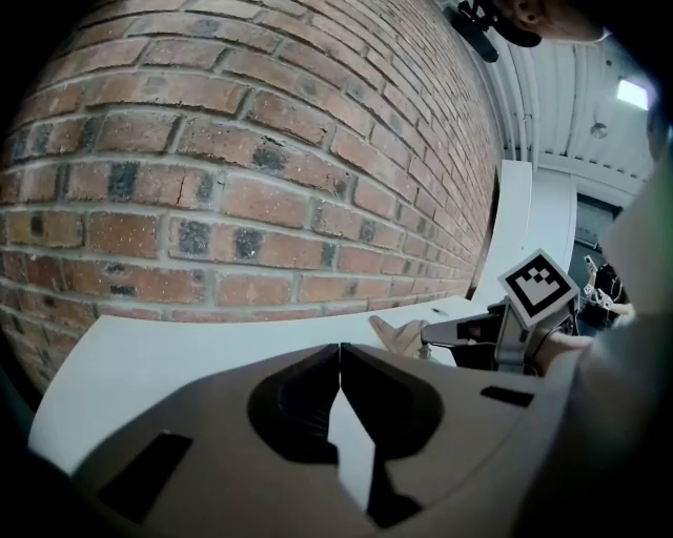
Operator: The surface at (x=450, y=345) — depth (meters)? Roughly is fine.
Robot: 0.15 m
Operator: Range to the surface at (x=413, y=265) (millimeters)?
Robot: 424 mm
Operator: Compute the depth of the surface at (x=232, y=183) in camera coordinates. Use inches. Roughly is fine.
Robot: 6 in
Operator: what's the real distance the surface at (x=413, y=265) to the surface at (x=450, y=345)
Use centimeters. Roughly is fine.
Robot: 30 cm
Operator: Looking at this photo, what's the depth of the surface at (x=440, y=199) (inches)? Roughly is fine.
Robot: 16 in
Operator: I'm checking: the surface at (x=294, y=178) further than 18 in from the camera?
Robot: no
